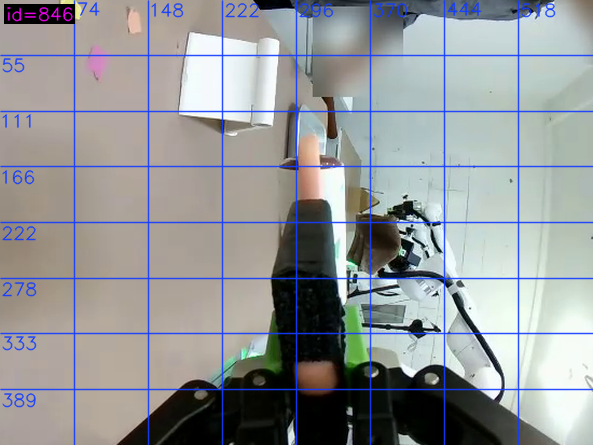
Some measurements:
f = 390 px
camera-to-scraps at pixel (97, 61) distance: 28.5 centimetres
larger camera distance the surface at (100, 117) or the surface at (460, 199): the surface at (460, 199)
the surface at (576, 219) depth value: 261.7 centimetres
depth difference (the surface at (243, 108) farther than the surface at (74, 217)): 16.4 centimetres
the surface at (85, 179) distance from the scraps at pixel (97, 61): 10.1 centimetres
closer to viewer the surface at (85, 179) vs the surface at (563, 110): the surface at (85, 179)
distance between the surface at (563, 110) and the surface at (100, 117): 371.5 centimetres
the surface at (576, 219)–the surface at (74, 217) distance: 339.2 centimetres
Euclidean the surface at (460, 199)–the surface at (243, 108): 373.1 centimetres
